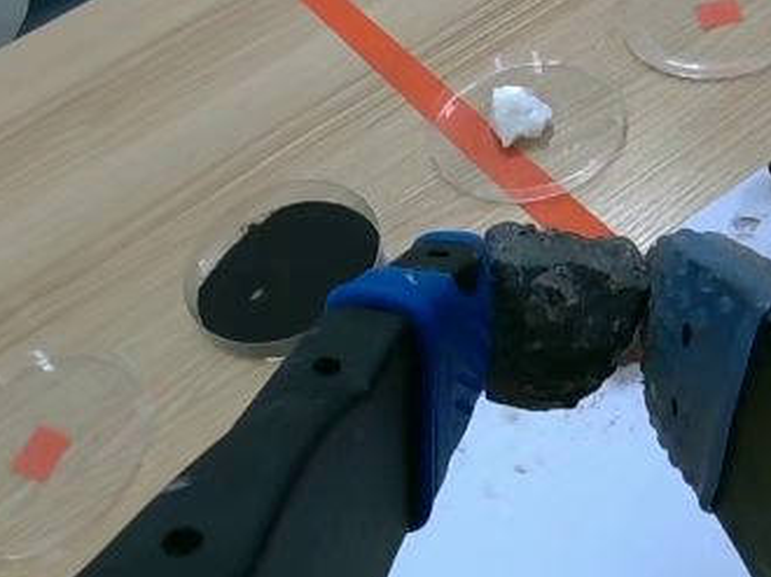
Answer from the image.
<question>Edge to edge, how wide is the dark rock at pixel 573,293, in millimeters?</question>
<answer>Probably around 23 millimeters.</answer>
